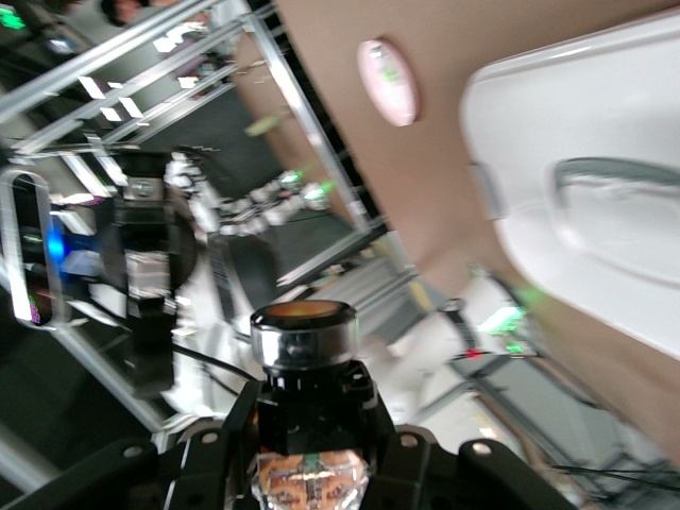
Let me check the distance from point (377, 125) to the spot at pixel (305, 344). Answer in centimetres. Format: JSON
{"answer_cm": 103.7}
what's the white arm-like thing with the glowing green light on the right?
It looks like part of a white robot arm with a green status light.
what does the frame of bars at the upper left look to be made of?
It looks like silvery metal, probably aluminum.
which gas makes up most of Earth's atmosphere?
Nitrogen
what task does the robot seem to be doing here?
It's not clear from this frame, since the gripper doesn't seem to be holding anything and the view is tilted and blurry.
